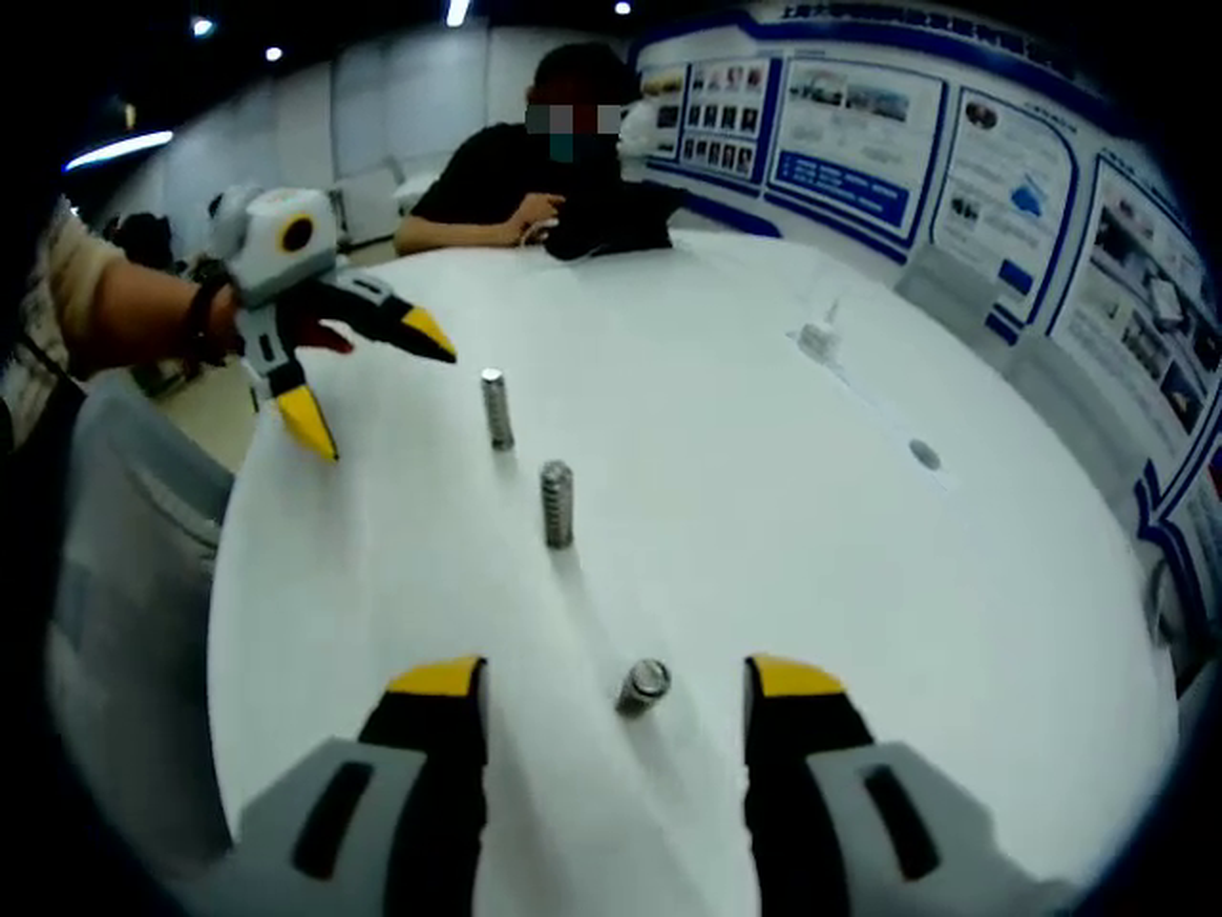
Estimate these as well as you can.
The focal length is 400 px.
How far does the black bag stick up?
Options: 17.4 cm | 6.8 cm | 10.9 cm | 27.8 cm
10.9 cm
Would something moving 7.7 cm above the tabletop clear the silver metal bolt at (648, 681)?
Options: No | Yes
Yes
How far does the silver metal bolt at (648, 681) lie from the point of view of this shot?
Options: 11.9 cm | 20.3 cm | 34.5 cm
11.9 cm
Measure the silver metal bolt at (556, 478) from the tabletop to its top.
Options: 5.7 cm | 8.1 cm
5.7 cm
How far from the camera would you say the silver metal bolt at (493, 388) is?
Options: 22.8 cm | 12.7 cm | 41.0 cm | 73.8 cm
22.8 cm
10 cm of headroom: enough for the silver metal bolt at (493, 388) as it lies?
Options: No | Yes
Yes
